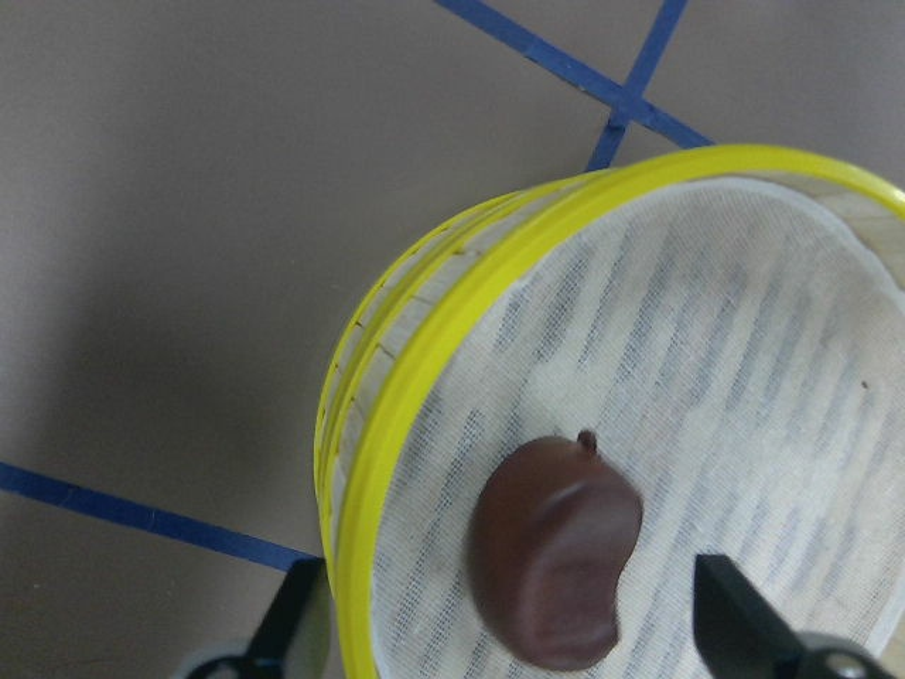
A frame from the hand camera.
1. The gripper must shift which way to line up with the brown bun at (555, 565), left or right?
right
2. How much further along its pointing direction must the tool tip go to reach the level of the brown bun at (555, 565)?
approx. 0.7cm
